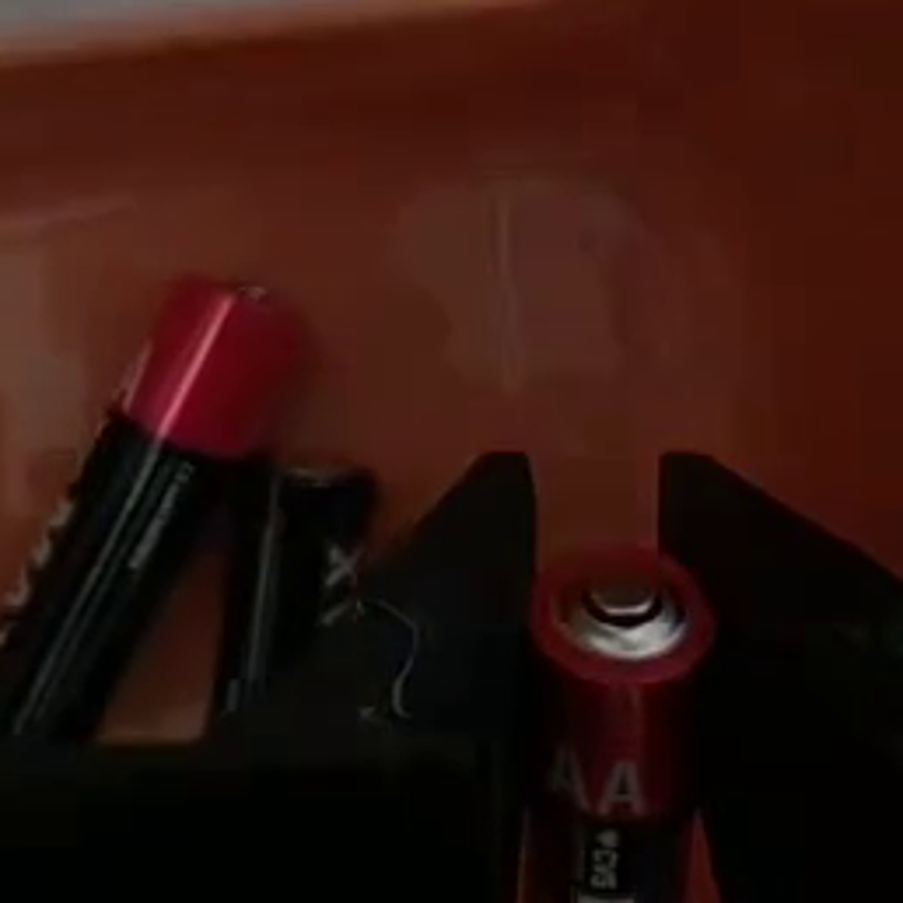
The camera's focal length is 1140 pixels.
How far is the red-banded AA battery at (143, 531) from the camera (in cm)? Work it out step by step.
Actual span: about 1.3 cm
Opposite edges: (70, 492), (187, 555)
Span in pixels = sqrt((187 - 70)^2 + (555 - 492)^2) = 133 px
Depth = focal length * actual span / span in pixels = 1140 * 1.3 / 133 = 11.1 cm
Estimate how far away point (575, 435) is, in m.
0.13
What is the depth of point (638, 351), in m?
0.13
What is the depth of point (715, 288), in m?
0.13
